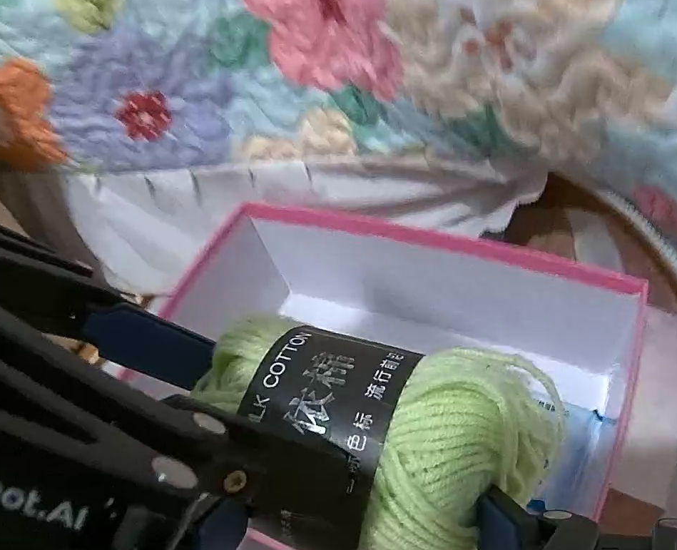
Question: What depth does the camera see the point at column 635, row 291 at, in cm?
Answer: Roughly 26.0 centimetres from the viewpoint.

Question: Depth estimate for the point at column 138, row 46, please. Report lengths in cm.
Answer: Close to 35.9 centimetres.

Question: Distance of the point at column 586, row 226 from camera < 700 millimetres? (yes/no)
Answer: Yes.

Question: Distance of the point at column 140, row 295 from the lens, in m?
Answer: 0.516 metres.

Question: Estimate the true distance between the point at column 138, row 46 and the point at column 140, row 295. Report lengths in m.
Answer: They're about 0.256 metres apart.

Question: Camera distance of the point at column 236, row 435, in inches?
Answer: Maybe 3.7 inches.

